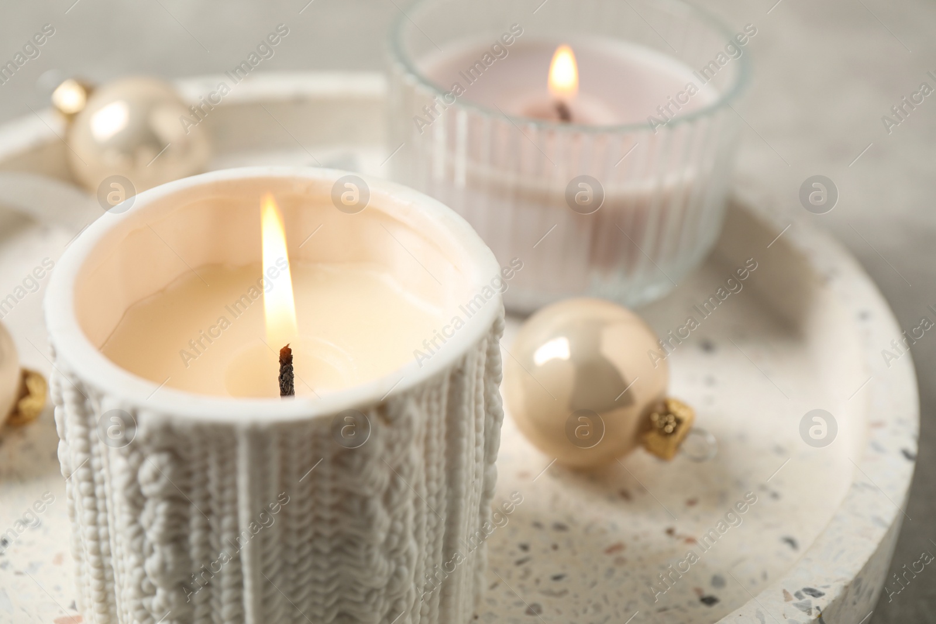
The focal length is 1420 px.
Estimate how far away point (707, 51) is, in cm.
36.3
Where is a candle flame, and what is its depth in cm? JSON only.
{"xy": [277, 275], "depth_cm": 23.5}
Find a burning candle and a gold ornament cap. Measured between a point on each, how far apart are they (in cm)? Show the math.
Burning candle: at (289, 314), depth ≈ 23.4 cm
Gold ornament cap: at (667, 427), depth ≈ 28.6 cm
Difference in the image plane ≈ 7.3 cm
Depth difference = 28.6 − 23.4 = 5.2 cm
Distance = √(difference in the image plane² + depth difference²) = √(7.3² + 5.2²) = 9.0 cm
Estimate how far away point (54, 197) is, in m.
0.34
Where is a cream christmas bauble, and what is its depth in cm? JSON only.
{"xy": [592, 385], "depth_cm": 28.3}
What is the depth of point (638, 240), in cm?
33.0
